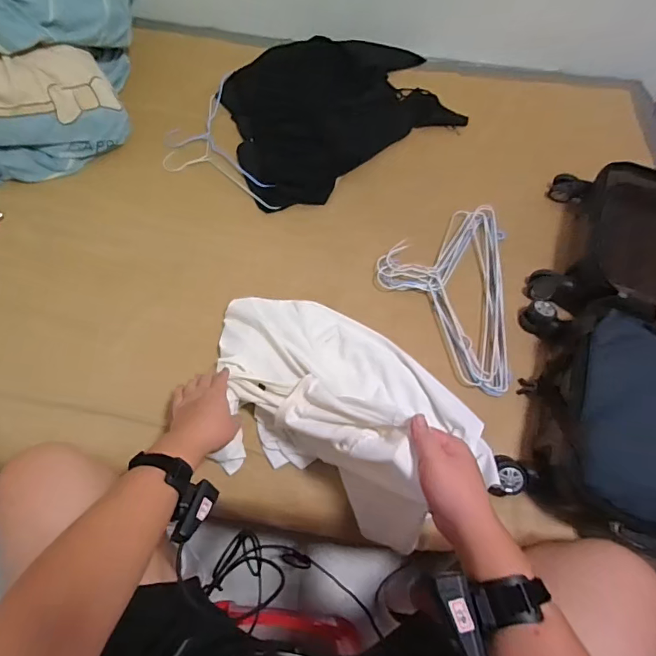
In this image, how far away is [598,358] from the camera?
71.2cm

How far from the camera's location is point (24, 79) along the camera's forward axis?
0.79m

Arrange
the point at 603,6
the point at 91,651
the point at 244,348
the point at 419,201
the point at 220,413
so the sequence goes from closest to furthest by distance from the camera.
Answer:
the point at 91,651
the point at 220,413
the point at 244,348
the point at 419,201
the point at 603,6

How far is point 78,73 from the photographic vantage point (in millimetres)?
849

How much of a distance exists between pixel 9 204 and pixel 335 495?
83.4 centimetres

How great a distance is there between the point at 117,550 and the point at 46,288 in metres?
0.57

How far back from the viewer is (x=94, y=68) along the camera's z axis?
884mm

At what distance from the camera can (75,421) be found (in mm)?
737

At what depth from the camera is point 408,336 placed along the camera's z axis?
2.706ft

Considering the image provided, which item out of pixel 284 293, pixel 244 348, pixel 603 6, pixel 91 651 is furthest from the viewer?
pixel 603 6

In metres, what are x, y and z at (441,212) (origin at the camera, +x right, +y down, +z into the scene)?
(0.232, -0.243, 0.960)

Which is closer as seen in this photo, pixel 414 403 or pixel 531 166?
pixel 414 403

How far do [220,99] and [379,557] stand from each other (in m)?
1.11

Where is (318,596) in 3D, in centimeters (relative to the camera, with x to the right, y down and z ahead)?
(-2.5, 55.5, 94.5)

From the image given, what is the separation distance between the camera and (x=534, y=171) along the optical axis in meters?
1.03

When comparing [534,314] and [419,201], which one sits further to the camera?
[419,201]

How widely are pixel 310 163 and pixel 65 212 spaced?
20.66 inches

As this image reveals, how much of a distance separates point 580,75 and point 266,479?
4.133ft

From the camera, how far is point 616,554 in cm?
63.7

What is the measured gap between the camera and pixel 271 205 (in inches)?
36.38

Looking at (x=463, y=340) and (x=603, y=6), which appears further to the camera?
(x=603, y=6)

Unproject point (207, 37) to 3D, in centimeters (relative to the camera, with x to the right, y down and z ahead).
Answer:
(-32.9, -79.0, 115.6)

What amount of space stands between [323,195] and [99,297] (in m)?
0.50
